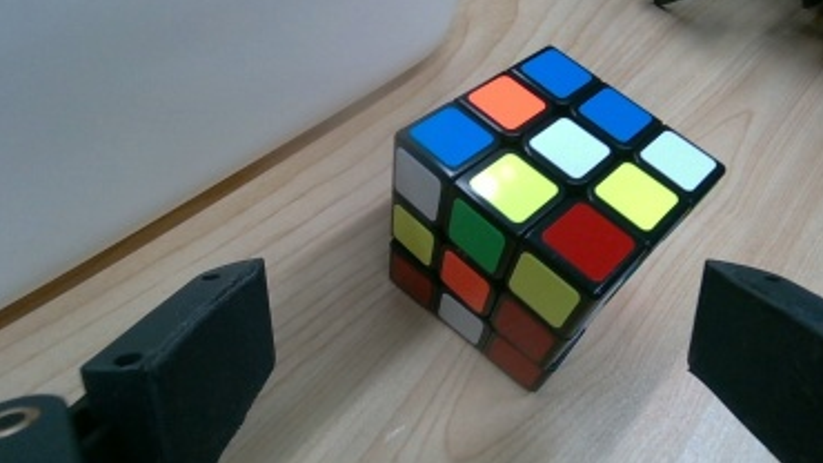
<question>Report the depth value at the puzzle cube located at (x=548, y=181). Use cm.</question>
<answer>10.2 cm</answer>
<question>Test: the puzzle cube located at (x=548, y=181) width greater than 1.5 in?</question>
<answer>yes</answer>
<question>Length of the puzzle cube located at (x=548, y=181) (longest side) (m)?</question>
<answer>0.077 m</answer>
